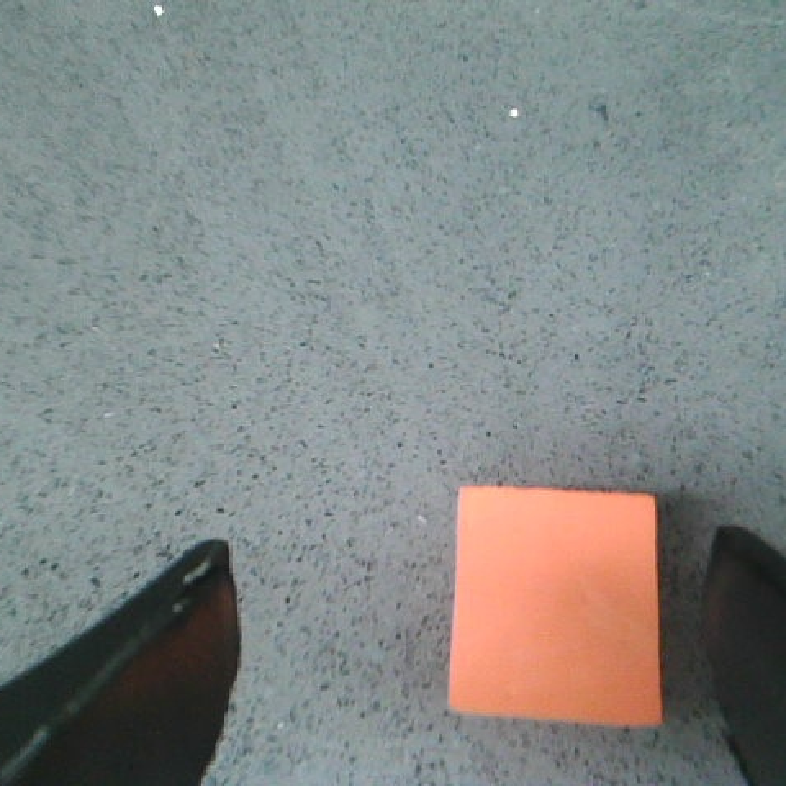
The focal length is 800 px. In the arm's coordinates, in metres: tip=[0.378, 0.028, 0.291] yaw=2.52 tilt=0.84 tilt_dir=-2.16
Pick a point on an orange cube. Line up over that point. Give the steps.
Orange cube: pixel (555, 626)
Going straight down, the gripper lands at: (505, 689)
Gap right in the image ≈ 0.015 m
Gap up in the image ≈ 0.015 m
Image right, in the arm's axes = (cos(yaw), sin(yaw)) = (cos(2.52), sin(2.52)) = (-0.813, 0.582)
Image up, in the arm's axes = (-sin(yaw), cos(yaw)) = (-0.582, -0.813)
Move = gap right · image right + gap up · image up = 0.015 · (-0.813, 0.582) + 0.015 · (-0.582, -0.813) = (-0.021, -0.003) m
New position = tip + move = (0.378, 0.028) + (-0.021, -0.003) = (0.357, 0.025) m
Distance to move = √((-0.021)² + (-0.003)²) = 0.021 m
Lined up to begin with (within 0.02 m)? 0.021 ≥ 0.02, so no
